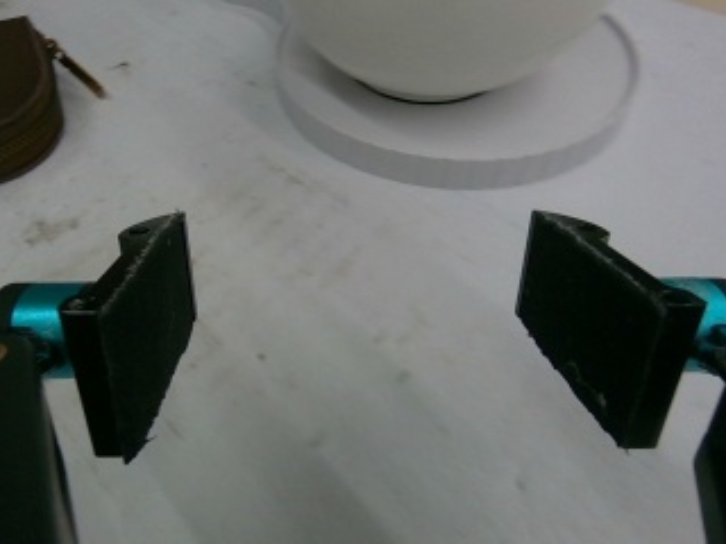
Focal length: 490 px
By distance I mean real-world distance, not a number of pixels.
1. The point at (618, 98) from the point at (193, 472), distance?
0.22 meters.
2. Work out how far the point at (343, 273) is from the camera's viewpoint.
0.17 meters.
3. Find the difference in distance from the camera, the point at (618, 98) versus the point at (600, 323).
0.13 meters.
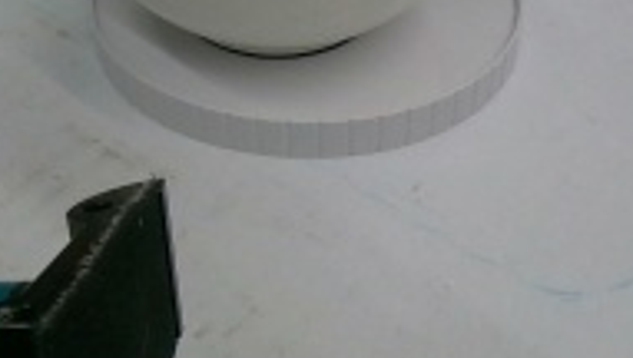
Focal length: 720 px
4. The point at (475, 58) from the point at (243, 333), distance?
0.14 meters.
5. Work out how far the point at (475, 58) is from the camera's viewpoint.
0.26 meters.
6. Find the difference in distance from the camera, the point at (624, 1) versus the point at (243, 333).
0.12 meters.
